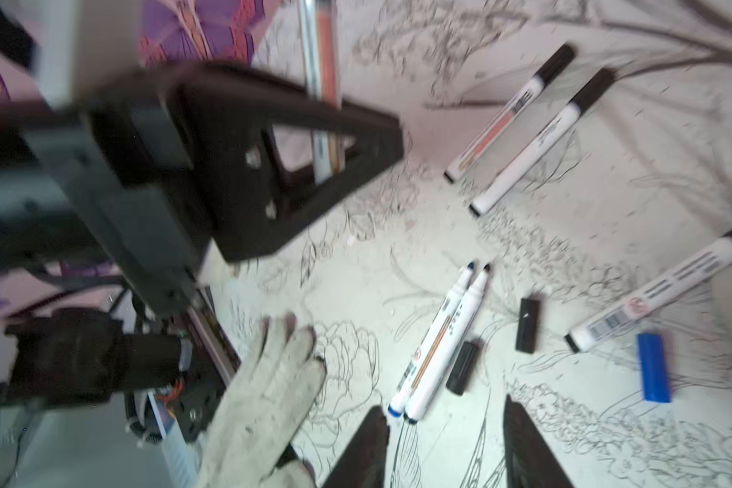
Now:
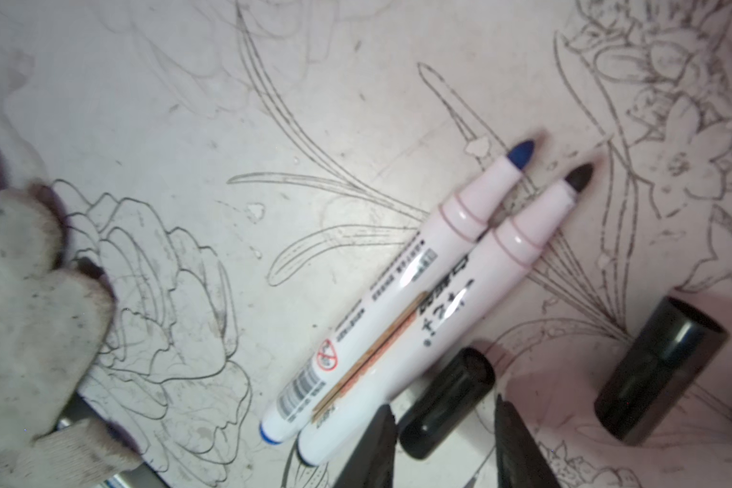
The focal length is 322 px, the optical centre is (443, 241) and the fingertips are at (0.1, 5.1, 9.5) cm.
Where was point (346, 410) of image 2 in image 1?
[424, 382]
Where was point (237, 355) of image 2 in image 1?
[378, 385]
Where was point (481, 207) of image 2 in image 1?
[461, 283]
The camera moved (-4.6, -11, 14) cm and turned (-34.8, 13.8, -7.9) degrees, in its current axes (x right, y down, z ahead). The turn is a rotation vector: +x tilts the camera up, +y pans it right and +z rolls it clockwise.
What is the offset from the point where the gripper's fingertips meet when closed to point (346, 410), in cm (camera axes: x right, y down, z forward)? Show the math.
Match in image 1: (424, 382)
Lens distortion: small
Without the rotation = (424, 382) rotated by (34.8, -13.8, 7.9) degrees = (340, 169)
Shift in y = 169 - 410 = -241 px
Pixels from centre = 169 - 241 = -72 px
Depth = (focal length · move down - pixels from centre · move ahead) / shift = (322 · (-11) - (-72) · 14) / (-241) = (-3542 - (-1008)) / (-241) = -2534 / (-241) = 10.5 cm
Right of the camera ≈ -3.1 cm
Down from the camera ≈ 5.2 cm
From the fingertips = (right, down, depth) - fingertips = (-3.1, 5.2, 10.5) - (0.1, 5.1, 9.5) = (-3.2, 0.1, 1.0) cm
Between the fingers? maybe
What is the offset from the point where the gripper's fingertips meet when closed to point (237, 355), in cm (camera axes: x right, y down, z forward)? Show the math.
Match in image 1: (378, 385)
Lens distortion: small
Without the rotation = (378, 385) rotated by (34.8, -13.8, 7.9) degrees = (291, 167)
Shift in y = 167 - 355 = -188 px
Pixels from centre = 167 - 241 = -74 px
Depth = (focal length · move down - pixels from centre · move ahead) / shift = (322 · (-11) - (-74) · 14) / (-188) = (-3542 - (-1036)) / (-188) = -2506 / (-188) = 13.3 cm
Right of the camera ≈ -8.5 cm
Down from the camera ≈ 4.4 cm
From the fingertips = (right, down, depth) - fingertips = (-8.5, 4.4, 13.3) - (0.1, 5.1, 9.5) = (-8.6, -0.7, 3.8) cm
Between the fingers? no
